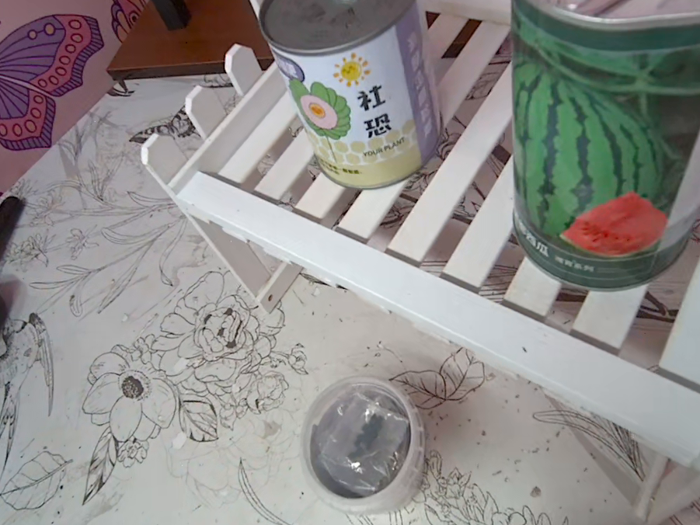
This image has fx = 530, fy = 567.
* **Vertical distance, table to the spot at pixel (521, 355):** 142 millimeters
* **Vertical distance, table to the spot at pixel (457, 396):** 0 millimeters
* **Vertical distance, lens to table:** 341 millimeters
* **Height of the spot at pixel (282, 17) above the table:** 212 millimeters
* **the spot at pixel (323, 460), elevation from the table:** 62 millimeters
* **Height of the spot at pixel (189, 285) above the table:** 0 millimeters
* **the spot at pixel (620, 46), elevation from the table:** 245 millimeters
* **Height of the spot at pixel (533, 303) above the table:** 133 millimeters
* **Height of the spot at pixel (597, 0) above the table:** 248 millimeters
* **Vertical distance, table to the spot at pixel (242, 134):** 139 millimeters
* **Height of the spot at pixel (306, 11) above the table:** 212 millimeters
